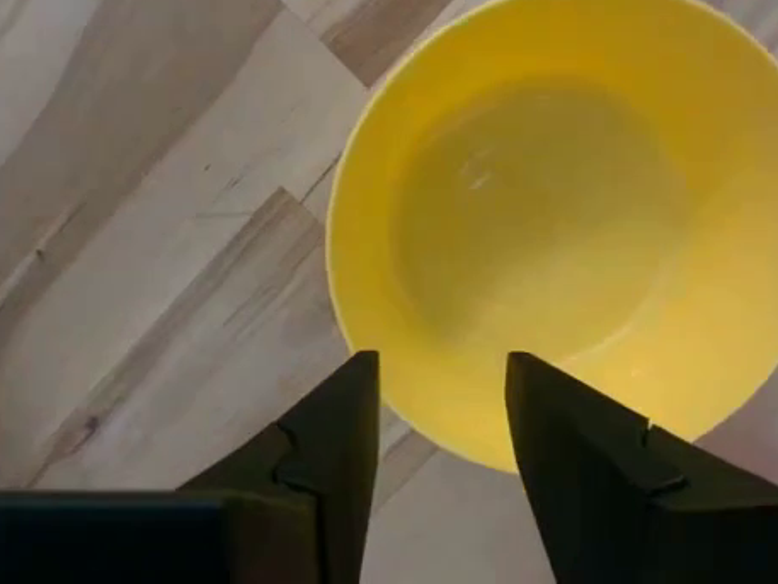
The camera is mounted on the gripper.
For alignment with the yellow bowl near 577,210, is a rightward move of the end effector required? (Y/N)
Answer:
Y
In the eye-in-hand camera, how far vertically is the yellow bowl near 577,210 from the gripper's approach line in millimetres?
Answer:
17mm up
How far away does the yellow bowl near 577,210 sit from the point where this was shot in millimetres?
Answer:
Approx. 178mm
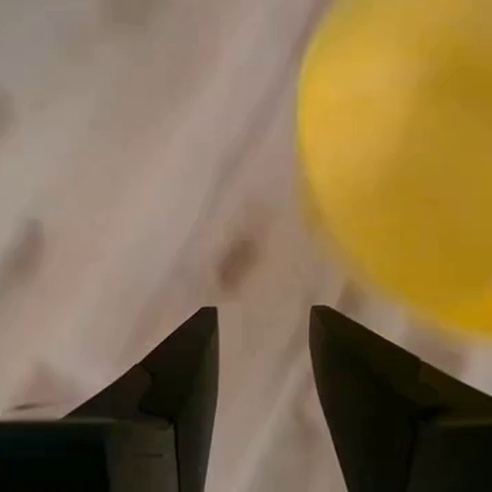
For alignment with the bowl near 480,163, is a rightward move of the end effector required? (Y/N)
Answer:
Y
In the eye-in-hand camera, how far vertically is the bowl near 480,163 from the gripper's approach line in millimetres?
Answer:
28mm up
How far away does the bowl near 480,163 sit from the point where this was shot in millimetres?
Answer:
Approx. 163mm
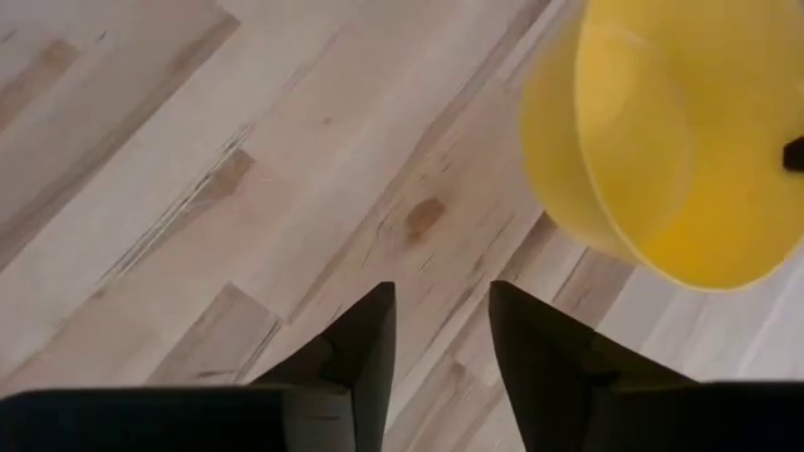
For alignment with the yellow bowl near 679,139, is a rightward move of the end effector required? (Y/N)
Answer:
Y
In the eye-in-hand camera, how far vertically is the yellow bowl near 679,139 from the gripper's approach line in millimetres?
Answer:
31mm up
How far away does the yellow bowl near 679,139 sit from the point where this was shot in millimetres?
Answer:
Approx. 172mm
